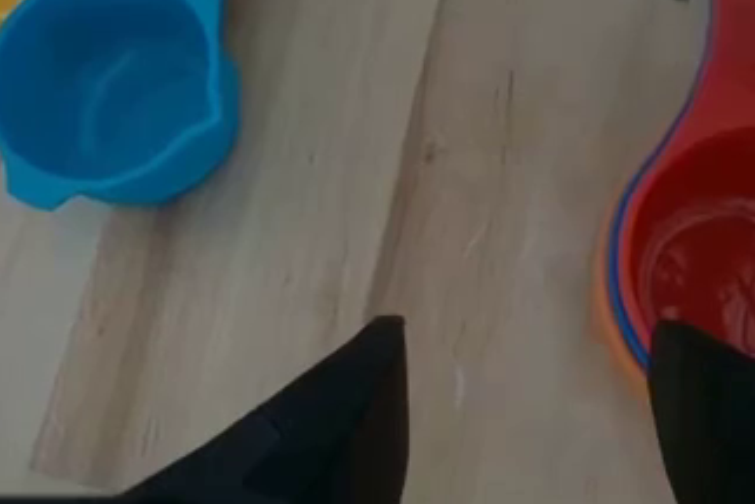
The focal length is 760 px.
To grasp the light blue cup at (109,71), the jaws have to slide left.
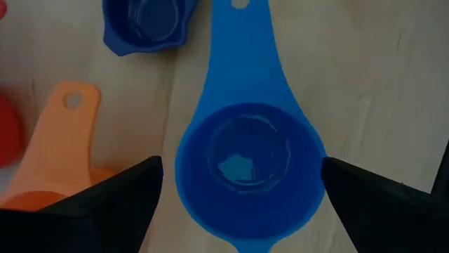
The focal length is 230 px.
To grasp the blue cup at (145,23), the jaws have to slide left.
